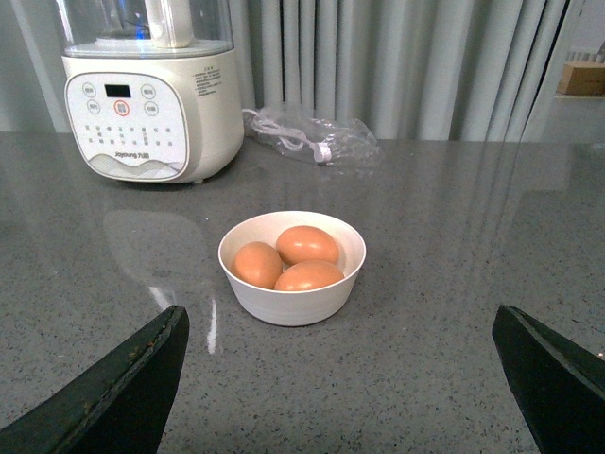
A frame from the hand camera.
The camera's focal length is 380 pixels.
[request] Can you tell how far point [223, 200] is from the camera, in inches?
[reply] ~19.2 in
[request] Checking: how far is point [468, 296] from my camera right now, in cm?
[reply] ~32.5 cm
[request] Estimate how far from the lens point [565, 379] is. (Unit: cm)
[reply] ~7.5 cm
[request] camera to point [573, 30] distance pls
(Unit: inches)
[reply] ~24.2 in
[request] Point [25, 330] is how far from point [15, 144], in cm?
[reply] ~57.9 cm
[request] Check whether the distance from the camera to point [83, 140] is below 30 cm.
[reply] no
